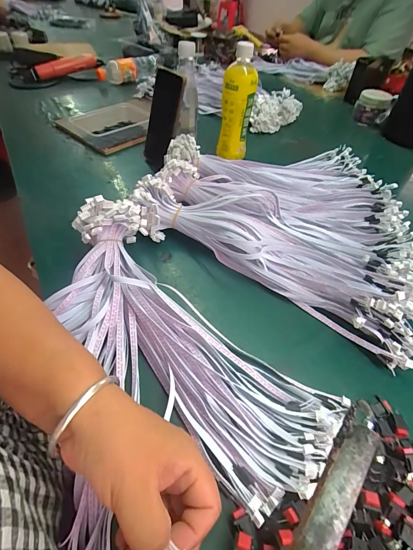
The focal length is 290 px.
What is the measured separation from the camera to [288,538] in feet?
0.709

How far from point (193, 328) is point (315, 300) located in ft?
0.556

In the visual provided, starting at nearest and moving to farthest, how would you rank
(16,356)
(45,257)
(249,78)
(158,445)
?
(158,445) < (16,356) < (45,257) < (249,78)

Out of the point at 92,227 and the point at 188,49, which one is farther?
the point at 188,49

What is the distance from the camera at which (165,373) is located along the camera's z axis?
30.8 centimetres

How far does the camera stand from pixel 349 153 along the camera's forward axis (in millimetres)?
613

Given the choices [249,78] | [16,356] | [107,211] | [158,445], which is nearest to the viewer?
[158,445]

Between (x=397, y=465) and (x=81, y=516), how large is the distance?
26.8 centimetres

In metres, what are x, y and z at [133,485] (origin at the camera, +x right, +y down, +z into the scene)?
(-0.041, 0.119, 0.165)

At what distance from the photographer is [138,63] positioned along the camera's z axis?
1.019 metres

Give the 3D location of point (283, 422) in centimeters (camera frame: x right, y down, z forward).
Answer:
(7.4, 14.1, 27.8)

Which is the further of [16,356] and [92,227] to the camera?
[92,227]

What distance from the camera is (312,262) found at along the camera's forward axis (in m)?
0.411

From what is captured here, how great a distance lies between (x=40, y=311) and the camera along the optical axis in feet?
0.809

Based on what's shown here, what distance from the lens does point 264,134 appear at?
0.747 m

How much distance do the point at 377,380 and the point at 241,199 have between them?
0.294 m

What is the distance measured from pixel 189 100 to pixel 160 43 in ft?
3.030

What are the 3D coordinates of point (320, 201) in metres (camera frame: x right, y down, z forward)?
(0.195, -0.126, 0.500)

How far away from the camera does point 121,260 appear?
0.374 metres

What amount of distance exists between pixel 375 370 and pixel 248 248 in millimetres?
209

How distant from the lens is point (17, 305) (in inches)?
9.56

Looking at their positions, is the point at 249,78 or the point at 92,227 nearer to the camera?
the point at 92,227
